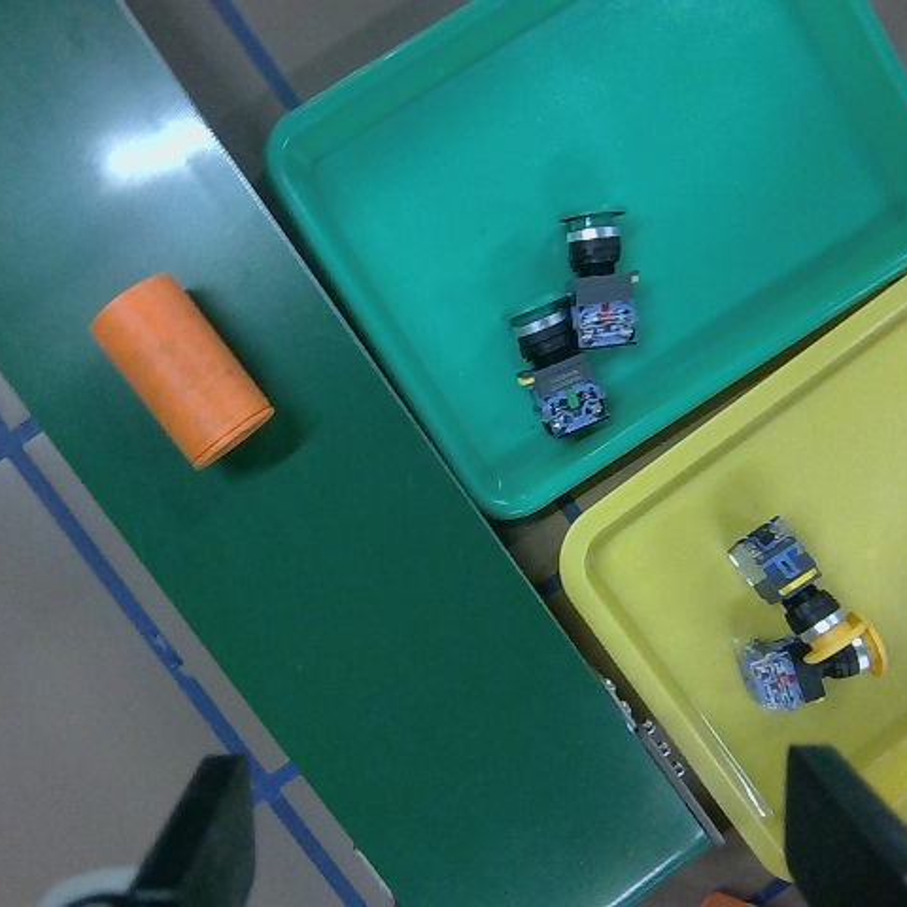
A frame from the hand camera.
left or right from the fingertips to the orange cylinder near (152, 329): Left.
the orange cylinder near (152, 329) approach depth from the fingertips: 24.4 centimeters.
